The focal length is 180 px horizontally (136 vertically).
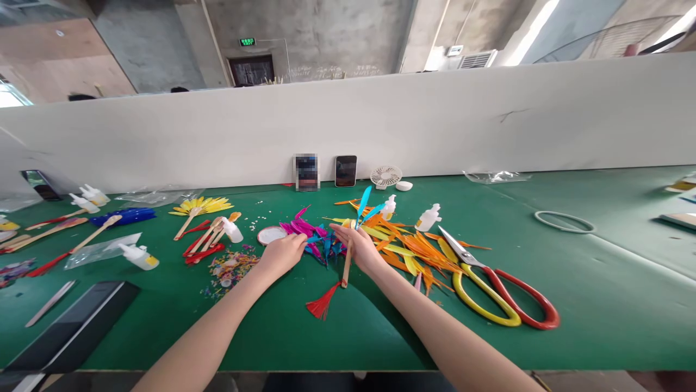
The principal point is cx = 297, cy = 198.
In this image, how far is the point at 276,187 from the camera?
70.9 cm

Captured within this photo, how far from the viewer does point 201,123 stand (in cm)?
64.0

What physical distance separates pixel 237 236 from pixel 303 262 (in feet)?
0.563

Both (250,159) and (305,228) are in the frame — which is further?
(250,159)

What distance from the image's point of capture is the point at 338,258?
0.363 metres

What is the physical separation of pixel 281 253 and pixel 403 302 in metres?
0.199

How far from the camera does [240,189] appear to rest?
714mm

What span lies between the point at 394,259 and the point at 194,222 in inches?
21.01

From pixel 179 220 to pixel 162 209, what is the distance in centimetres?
13.0

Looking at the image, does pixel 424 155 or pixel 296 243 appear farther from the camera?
pixel 424 155

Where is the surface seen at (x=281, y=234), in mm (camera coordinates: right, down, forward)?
(-40, 124, 449)

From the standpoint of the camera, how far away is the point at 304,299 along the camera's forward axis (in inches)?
11.70

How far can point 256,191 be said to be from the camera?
2.240 feet

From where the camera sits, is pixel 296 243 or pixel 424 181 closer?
pixel 296 243

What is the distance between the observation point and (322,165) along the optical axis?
0.677 metres

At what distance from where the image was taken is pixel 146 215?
58.8cm

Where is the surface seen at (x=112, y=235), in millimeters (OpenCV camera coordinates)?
(-539, 144, 512)

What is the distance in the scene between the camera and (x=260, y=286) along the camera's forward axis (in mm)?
277

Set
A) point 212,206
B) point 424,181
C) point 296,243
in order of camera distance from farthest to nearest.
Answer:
point 424,181 > point 212,206 > point 296,243

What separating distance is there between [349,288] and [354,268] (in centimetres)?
5.1

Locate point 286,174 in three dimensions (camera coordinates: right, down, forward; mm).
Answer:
(-40, -122, 692)

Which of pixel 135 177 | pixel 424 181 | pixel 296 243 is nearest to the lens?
pixel 296 243

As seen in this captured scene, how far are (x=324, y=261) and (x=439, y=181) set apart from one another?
617 millimetres
